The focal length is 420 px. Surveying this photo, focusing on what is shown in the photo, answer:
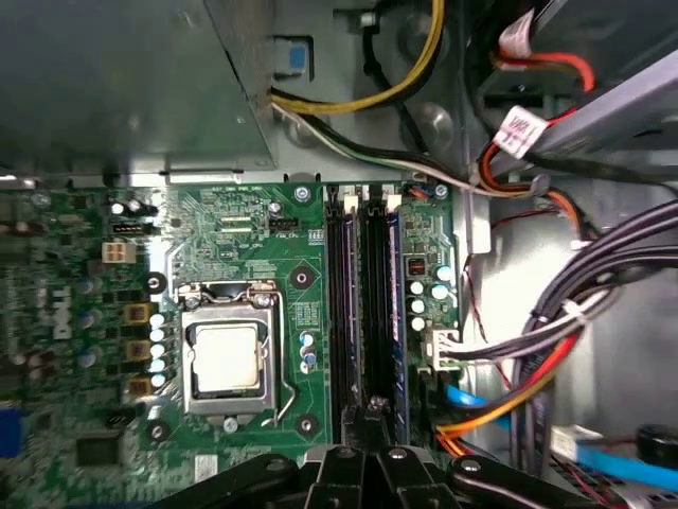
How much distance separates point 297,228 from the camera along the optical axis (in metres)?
0.217

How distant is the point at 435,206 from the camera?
0.222 m

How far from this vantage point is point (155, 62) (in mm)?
108

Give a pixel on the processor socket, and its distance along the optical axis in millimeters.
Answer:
(228, 362), 208 millimeters

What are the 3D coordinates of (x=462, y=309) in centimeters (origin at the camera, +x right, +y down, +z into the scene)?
(6.8, 2.7, 23.0)

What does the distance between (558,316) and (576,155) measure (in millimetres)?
64

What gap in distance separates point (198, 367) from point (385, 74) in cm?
18.5

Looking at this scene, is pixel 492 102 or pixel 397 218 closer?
pixel 397 218

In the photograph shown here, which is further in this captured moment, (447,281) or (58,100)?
(447,281)

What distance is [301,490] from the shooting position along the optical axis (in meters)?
0.099

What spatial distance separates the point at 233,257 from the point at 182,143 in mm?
62

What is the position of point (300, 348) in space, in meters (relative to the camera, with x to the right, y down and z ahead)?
(-0.019, 0.045, 0.216)

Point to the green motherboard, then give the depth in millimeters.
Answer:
(245, 227), 217 millimeters

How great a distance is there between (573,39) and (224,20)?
149mm

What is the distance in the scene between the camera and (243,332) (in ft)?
0.685

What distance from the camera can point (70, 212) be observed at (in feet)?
0.698

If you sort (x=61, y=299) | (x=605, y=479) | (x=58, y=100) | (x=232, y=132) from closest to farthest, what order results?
(x=58, y=100), (x=232, y=132), (x=605, y=479), (x=61, y=299)

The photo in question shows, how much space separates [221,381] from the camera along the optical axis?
0.208 metres

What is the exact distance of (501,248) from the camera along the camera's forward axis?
0.238 meters
